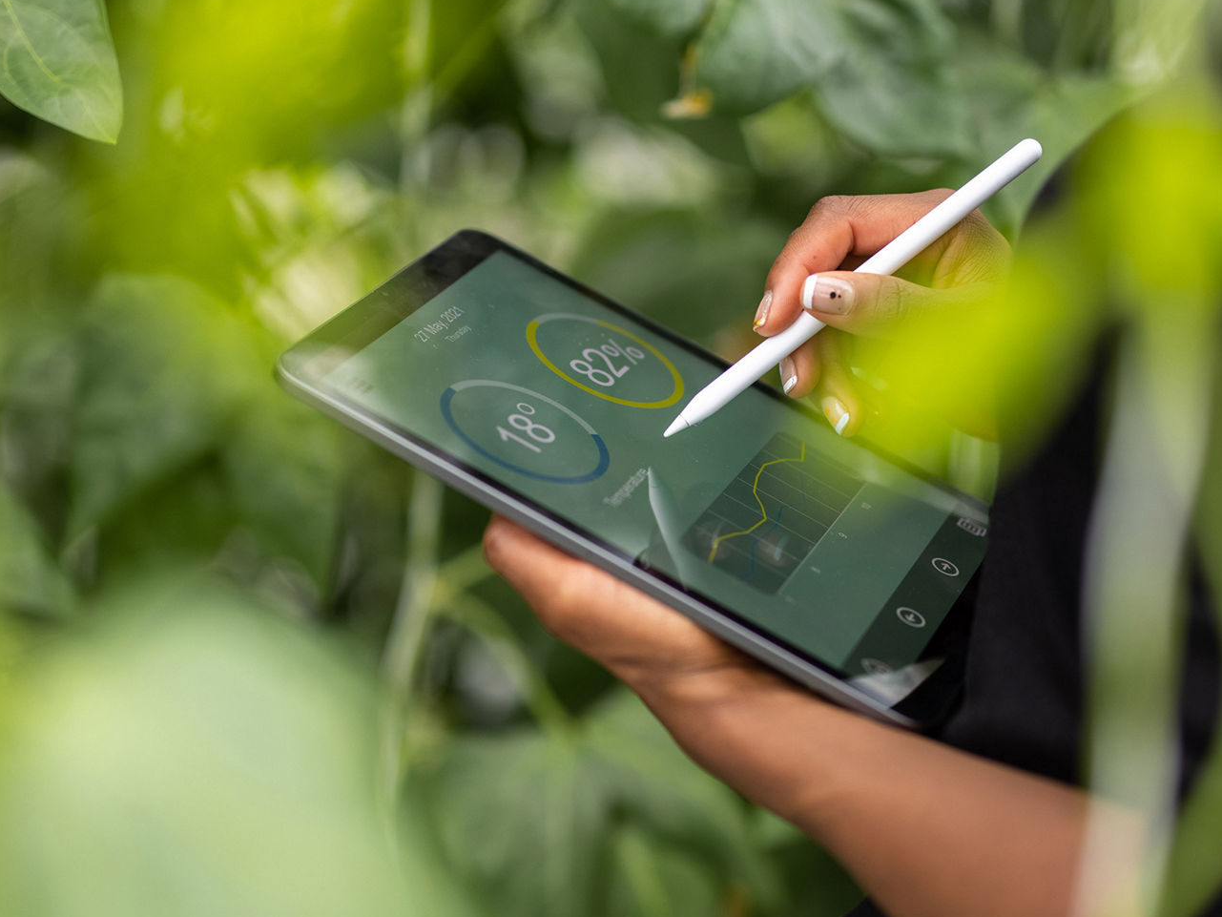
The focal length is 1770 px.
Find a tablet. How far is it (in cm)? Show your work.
Position in the image: (646, 495)
Endpoints: (354, 306), (961, 633)
Apparent size = sqrt((961 - 354)^2 + (633 - 306)^2) = 689 px
Real size: about 22.6 cm
Distance = focal length * real size / apparent size = 1770 * 22.6 / 689 = 58.1 cm
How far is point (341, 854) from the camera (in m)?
0.248
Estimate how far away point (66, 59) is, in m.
0.466
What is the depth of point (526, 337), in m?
0.608
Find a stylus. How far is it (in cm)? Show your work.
Position in the image: (873, 264)
Endpoints: (663, 436), (1037, 142)
Apparent size = sqrt((1037 - 663)^2 + (436 - 142)^2) = 476 px
Real size: about 14.1 cm
Distance = focal length * real size / apparent size = 1770 * 14.1 / 476 = 52.4 cm
